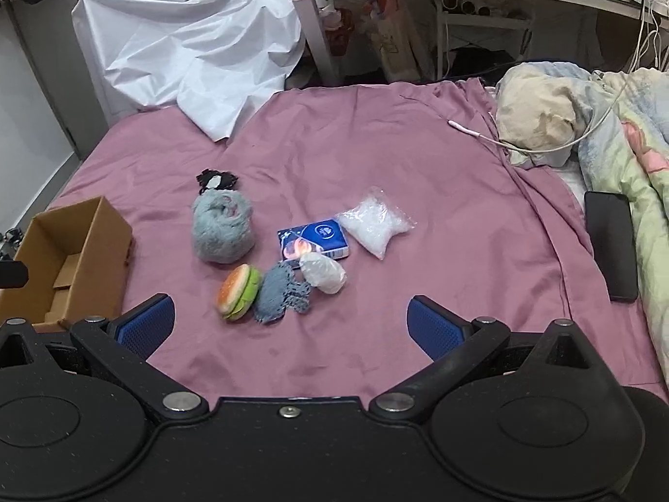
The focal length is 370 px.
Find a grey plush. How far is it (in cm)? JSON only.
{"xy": [224, 236], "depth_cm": 39.9}
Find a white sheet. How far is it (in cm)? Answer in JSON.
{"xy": [167, 36], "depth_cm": 88.1}
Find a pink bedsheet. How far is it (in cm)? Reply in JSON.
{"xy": [499, 245], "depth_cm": 36.4}
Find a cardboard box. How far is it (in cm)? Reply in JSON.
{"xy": [66, 241], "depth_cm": 50.1}
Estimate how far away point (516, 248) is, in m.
0.352
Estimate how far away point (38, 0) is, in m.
1.034
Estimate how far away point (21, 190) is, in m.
1.374
